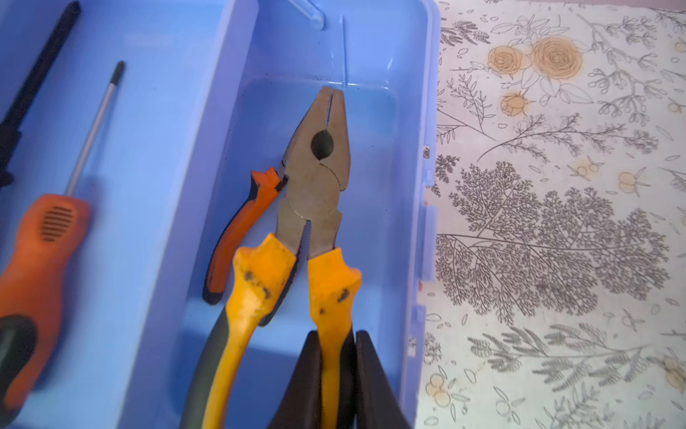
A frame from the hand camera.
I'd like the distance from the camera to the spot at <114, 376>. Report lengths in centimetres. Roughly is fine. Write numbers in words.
eight centimetres
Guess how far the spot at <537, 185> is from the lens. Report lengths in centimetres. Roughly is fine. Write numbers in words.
eighteen centimetres
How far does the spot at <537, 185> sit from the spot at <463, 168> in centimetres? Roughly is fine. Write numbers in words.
five centimetres
